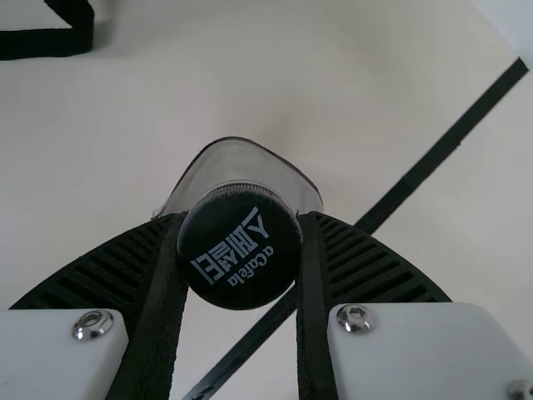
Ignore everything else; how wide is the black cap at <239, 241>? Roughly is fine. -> Roughly 4 cm.
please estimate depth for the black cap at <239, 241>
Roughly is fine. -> Roughly 10 cm.
